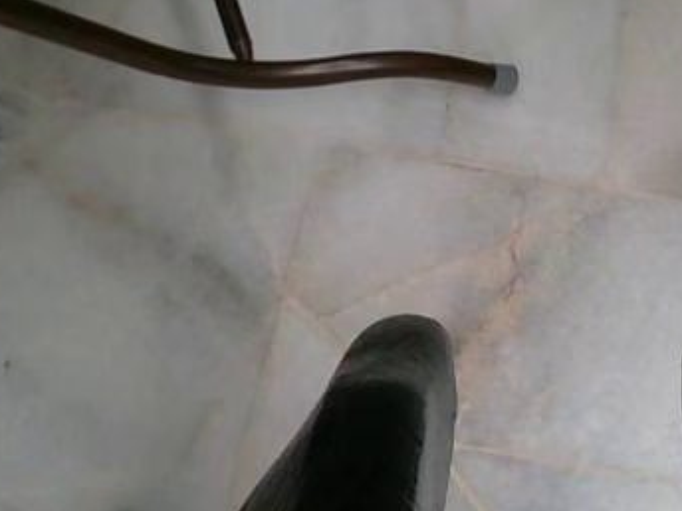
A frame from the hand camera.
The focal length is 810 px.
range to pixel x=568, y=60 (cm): 71.3
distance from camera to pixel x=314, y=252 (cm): 72.6
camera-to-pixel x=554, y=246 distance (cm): 67.3
